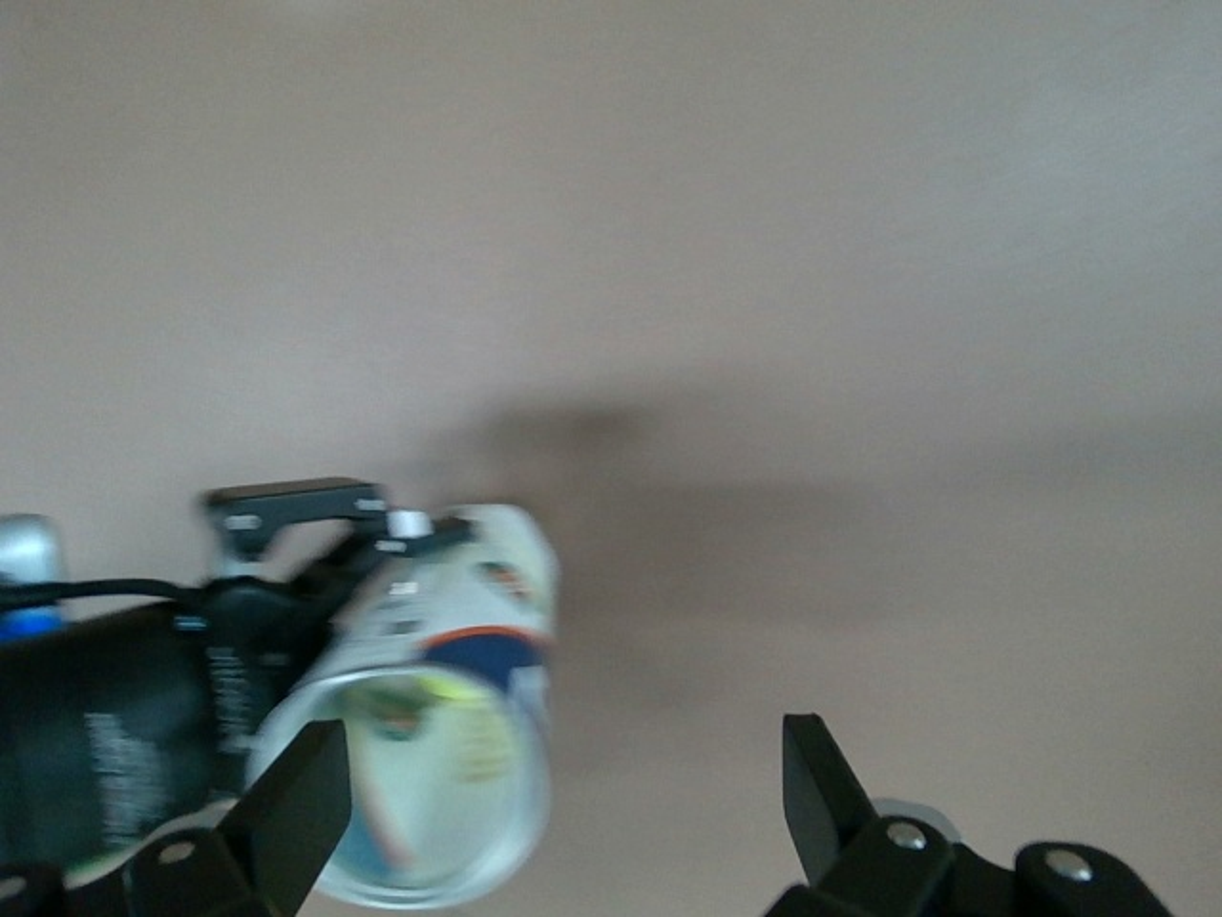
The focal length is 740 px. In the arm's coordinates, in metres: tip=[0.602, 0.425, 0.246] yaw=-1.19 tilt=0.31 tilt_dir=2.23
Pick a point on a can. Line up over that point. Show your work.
Can: at (434, 673)
Spot straight below the gripper: (725, 486)
Gap right in the picture ≈ -0.047 m
Gap up in the picture ≈ -0.005 m
Picture right, in the arm's axes = (cos(yaw), sin(yaw)) = (cos(-1.19), sin(-1.19)) = (0.372, -0.928)
Picture up, in the arm's axes = (-sin(yaw), cos(yaw)) = (0.928, 0.372)
Move = gap right × picture right + gap up × picture up = -0.047 × (0.372, -0.928) + (-0.005) × (0.928, 0.372) = (-0.022, 0.042) m
Target = tip + move = (0.602, 0.425) + (-0.022, 0.042) = (0.580, 0.467) m
Distance to move = √((-0.022)² + 0.042²) = 0.047 m
Lined up before moving (within 0.02 m)? 0.047 ≥ 0.02, so no
